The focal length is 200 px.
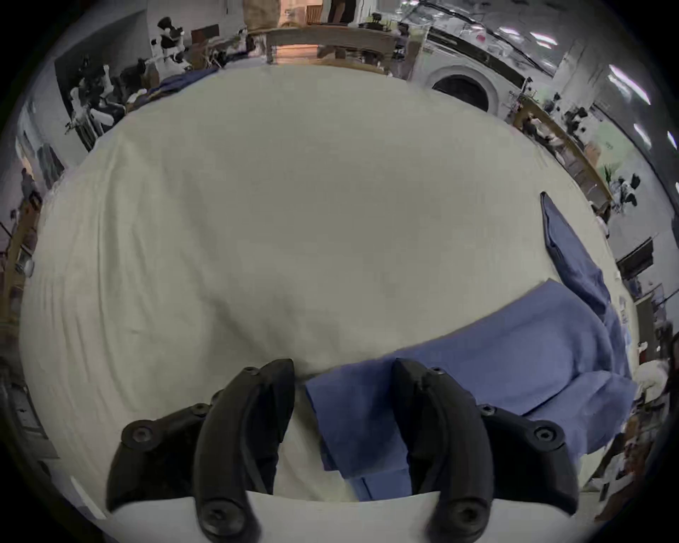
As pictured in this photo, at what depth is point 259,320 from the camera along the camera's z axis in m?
0.111

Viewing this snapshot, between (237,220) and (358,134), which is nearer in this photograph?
(237,220)

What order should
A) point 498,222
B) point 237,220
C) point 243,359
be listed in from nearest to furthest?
point 243,359 → point 237,220 → point 498,222

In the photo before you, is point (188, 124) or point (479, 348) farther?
point (188, 124)

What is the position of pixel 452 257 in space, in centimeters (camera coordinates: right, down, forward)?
(8.8, -1.1, 14.1)

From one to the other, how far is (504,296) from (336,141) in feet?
0.714

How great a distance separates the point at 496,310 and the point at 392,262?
10.2 centimetres

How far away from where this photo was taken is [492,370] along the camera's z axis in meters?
0.132

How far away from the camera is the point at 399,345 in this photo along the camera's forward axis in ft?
0.405

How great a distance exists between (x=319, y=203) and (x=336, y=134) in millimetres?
102

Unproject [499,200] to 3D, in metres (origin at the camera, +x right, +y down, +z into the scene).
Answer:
(0.188, -0.084, 0.178)

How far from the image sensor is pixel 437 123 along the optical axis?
213 mm

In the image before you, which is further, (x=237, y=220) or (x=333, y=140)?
(x=333, y=140)

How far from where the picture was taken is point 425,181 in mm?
171

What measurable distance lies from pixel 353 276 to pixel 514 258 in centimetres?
16.7

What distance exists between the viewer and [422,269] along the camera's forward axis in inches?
5.30

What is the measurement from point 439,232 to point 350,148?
0.119 metres

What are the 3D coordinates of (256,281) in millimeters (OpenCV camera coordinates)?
(-52, 6, 118)

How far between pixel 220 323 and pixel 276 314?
0.036 meters

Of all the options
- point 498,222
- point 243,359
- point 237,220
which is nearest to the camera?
point 243,359

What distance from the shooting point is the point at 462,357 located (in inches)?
5.33

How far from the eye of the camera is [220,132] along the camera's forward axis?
7.04 inches

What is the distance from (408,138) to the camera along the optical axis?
19.2cm
